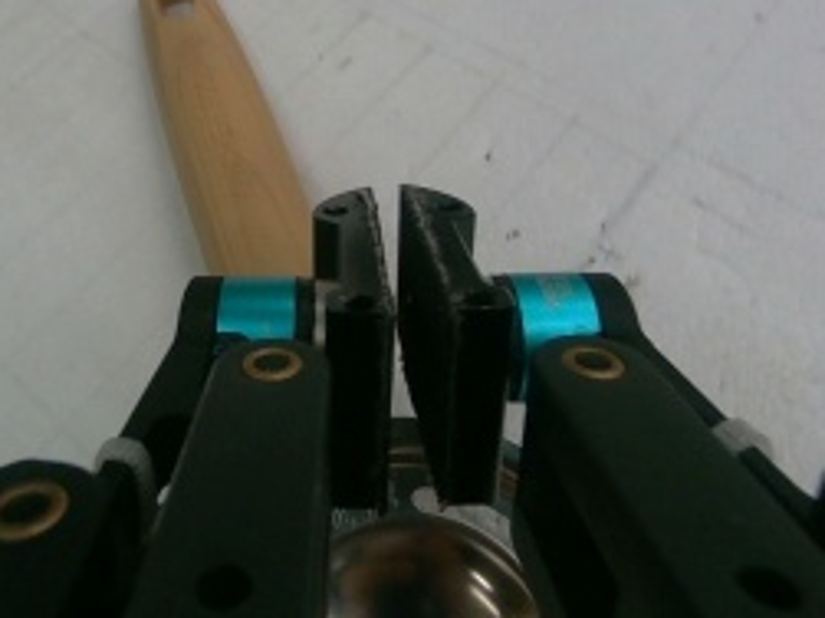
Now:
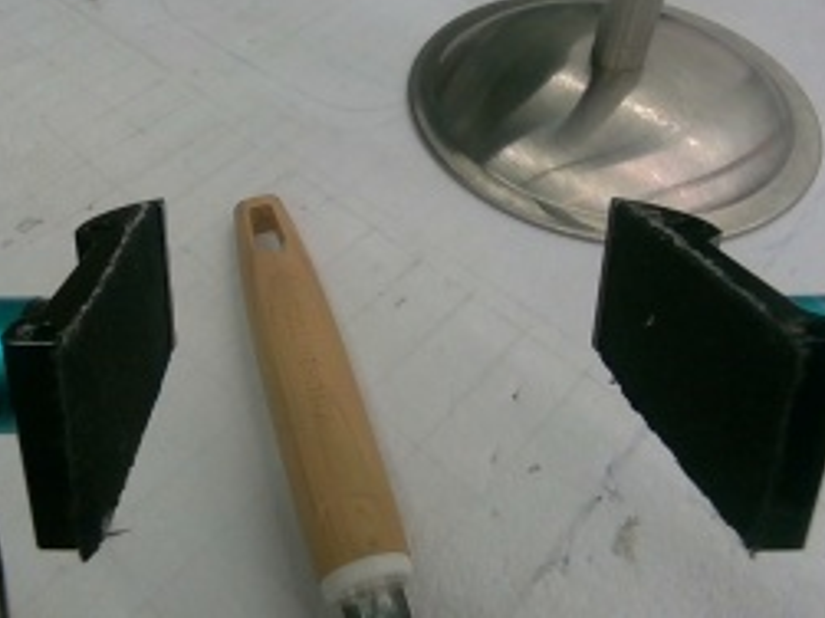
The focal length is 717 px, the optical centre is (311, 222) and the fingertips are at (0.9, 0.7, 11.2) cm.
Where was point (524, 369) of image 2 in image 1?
[498, 125]
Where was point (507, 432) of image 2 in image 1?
[480, 197]
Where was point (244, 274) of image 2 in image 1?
[149, 46]
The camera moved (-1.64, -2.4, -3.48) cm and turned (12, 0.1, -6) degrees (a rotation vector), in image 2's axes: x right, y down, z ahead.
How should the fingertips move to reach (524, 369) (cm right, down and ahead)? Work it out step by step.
Same point in image 1: (498, 125)
Lens distortion: small
With the camera's turn undone = (498, 125) rotated by (-12, -0.1, 6) degrees = (497, 296)
Shift in y = 296 - 369 = -73 px
Pixels from centre = 296 - 222 = 74 px
Depth = (focal length * move down - pixels from centre * move ahead) / shift = (717 * (-2.4) - 74 * (-3.48)) / (-73) = (-1720.8 - (-257.52)) / (-73) = -1463.28 / (-73) = 20.0 cm
Right of the camera = (x - centre x) * depth / focal length = (524 - 311) * 20.0 / 717 = 5.9 cm
Down from the camera = (y - centre y) * depth / focal length = (369 - 222) * 20.0 / 717 = 4.1 cm
From the fingertips = (right, down, depth) - fingertips = (5.9, 4.1, 20.0) - (0.9, 0.7, 11.2) = (5.0, 3.4, 8.8) cm
Between the fingers? no
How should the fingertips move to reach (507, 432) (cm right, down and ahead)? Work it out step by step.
Same point in image 1: (480, 197)
Lens distortion: small
With the camera's turn undone = (480, 197) rotated by (-12, -0.1, 6) degrees = (475, 366)
Shift in y = 366 - 432 = -66 px
Pixels from centre = 366 - 222 = 144 px
Depth = (focal length * move down - pixels from centre * move ahead) / shift = (717 * (-2.4) - 144 * (-3.48)) / (-66) = (-1720.8 - (-501.12)) / (-66) = -1219.68 / (-66) = 18.5 cm
Right of the camera = (x - centre x) * depth / focal length = (507 - 311) * 18.5 / 717 = 5.1 cm
Down from the camera = (y - centre y) * depth / focal length = (432 - 222) * 18.5 / 717 = 5.4 cm
From the fingertips = (right, down, depth) - fingertips = (5.1, 5.4, 18.5) - (0.9, 0.7, 11.2) = (4.2, 4.7, 7.3) cm
Between the fingers? no
